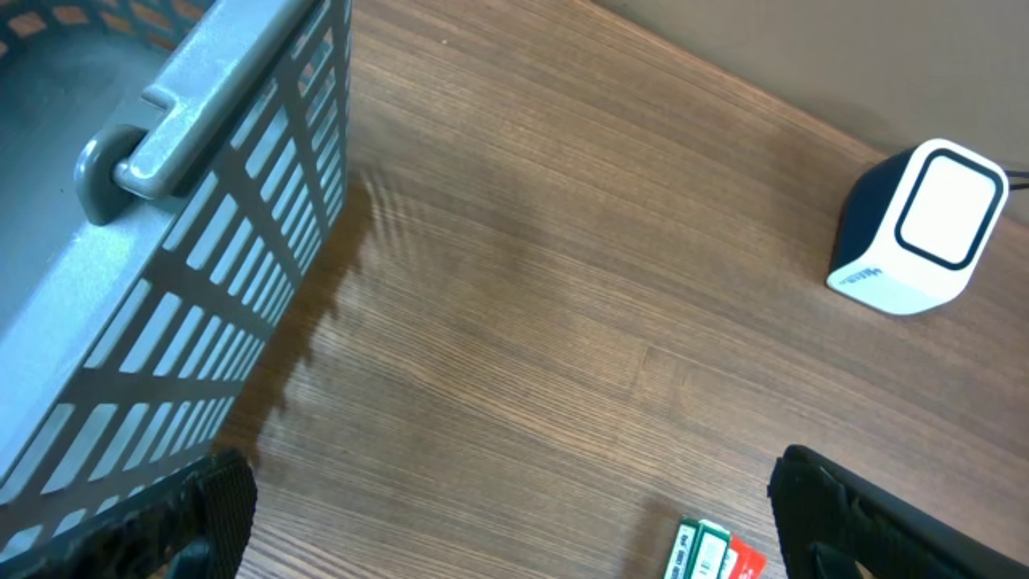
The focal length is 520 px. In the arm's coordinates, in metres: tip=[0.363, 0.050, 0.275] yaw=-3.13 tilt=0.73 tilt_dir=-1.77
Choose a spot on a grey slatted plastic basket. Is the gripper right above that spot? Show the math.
Grey slatted plastic basket: at (184, 271)
Where the gripper would land: (436, 439)
Error right in the image ≈ -0.090 m
Error up in the image ≈ 0.054 m
Image right, in the arm's axes = (cos(yaw), sin(yaw)) = (cos(-3.13), sin(-3.13)) = (-1.000, -0.012)
Image up, in the arm's axes = (-sin(yaw), cos(yaw)) = (0.012, -1.000)
Move = error right * image right + error up * image up = -0.090 * (-1.000, -0.012) + 0.054 * (0.012, -1.000) = (0.091, -0.053) m
Goal = tip + move = (0.363, 0.050) + (0.091, -0.053) = (0.454, -0.003) m
Length of the move = sqrt(0.091^2 + (-0.053)^2) = 0.105 m
Lined up (within 0.02 m)? 0.105 >= 0.02, so no
